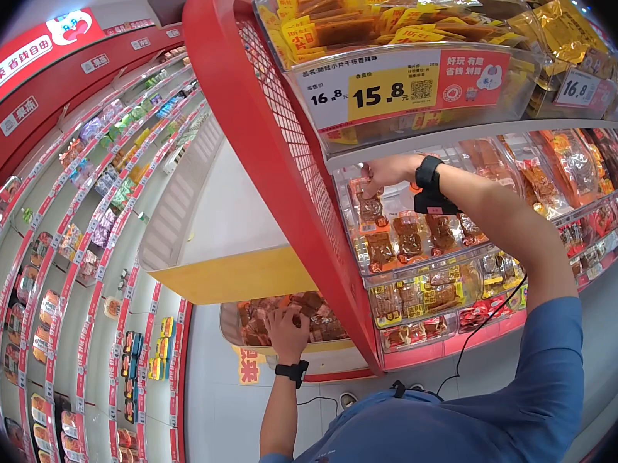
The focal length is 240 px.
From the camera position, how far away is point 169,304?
62.94 inches

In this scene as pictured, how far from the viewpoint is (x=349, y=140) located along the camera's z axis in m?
0.201

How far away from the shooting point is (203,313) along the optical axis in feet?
5.343

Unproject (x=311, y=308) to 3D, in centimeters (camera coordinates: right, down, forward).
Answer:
(0.5, 18.4, 54.7)

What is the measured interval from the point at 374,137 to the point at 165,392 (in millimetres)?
1775

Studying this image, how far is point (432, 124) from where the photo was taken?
17.9cm

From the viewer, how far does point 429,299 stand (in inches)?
18.81

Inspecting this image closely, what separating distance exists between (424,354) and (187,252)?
1.002 meters

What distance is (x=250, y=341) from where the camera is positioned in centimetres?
56.4

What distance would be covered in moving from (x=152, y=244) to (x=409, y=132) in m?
0.431

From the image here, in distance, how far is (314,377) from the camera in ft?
3.253

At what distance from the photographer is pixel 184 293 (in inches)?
12.65

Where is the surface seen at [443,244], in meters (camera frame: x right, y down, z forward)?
(0.216, 0.020, 0.337)

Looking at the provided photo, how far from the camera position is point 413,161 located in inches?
11.60

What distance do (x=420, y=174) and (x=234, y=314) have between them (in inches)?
23.22

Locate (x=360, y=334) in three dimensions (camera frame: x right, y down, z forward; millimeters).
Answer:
(94, 190, 401)
